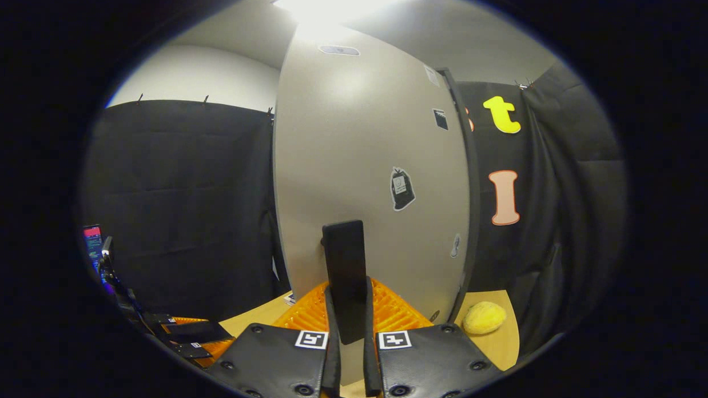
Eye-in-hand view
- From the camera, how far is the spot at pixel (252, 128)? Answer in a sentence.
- That's 130.5 cm.
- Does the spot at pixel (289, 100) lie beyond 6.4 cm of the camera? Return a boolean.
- true
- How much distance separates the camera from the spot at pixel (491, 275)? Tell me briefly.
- Roughly 66.2 cm.
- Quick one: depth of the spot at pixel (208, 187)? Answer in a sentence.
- It's about 98.0 cm away.
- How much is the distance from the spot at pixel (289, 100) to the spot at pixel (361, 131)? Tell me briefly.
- 7.3 cm or so.
